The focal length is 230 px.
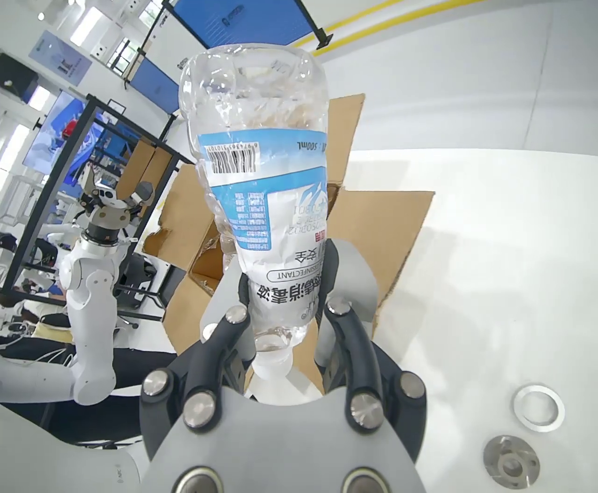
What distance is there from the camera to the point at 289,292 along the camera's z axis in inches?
4.09

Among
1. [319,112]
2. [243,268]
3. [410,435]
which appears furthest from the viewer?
[243,268]

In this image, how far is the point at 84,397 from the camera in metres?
0.541

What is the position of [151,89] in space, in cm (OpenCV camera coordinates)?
(-230.8, -259.1, 349.9)

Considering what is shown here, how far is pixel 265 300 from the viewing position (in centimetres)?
10.6

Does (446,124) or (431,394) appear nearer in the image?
(431,394)

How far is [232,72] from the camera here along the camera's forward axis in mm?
74

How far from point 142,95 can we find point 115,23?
1184 mm

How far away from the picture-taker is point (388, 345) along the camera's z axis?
1.162ft

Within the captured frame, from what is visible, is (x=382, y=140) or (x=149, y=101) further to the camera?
(x=149, y=101)

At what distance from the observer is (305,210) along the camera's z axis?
0.089 meters

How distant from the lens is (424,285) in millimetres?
348

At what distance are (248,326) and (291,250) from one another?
33 mm

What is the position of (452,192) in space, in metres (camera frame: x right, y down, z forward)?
(0.262, -0.092, 0.363)

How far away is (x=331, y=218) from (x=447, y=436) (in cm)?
31.3

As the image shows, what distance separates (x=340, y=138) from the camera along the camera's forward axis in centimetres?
31.1

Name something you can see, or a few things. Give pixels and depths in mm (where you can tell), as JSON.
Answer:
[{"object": "ring", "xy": [537, 406]}, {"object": "bottle", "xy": [262, 177], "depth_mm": 80}]

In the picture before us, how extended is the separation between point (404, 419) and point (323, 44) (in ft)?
9.068
